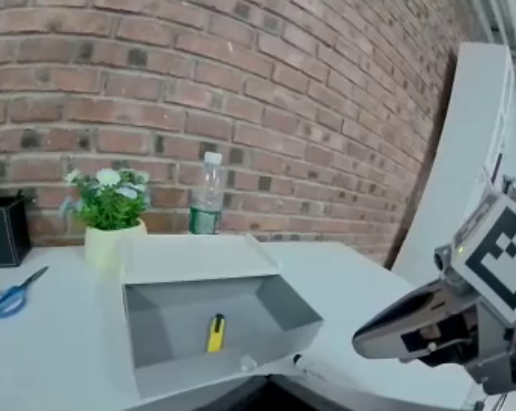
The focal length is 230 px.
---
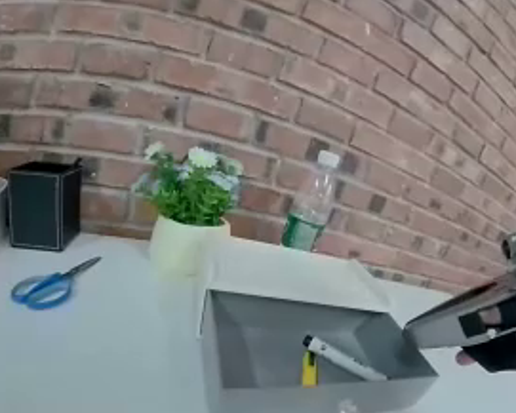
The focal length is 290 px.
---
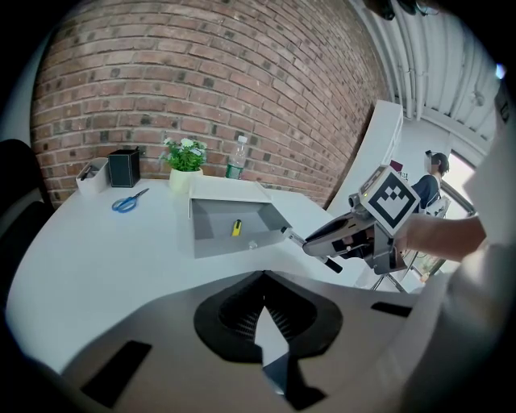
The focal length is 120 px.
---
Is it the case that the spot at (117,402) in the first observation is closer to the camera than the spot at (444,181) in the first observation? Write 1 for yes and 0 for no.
1

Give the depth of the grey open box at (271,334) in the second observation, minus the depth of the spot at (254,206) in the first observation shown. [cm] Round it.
-35 cm

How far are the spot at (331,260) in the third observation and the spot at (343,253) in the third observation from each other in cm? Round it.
Approx. 5 cm

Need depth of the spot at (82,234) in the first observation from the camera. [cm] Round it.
Approx. 45 cm

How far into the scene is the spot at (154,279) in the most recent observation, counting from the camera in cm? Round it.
Approx. 15 cm

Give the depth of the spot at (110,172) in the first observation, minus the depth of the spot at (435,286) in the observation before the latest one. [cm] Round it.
-42 cm

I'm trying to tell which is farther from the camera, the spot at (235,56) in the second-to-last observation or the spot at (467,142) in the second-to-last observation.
The spot at (467,142) in the second-to-last observation

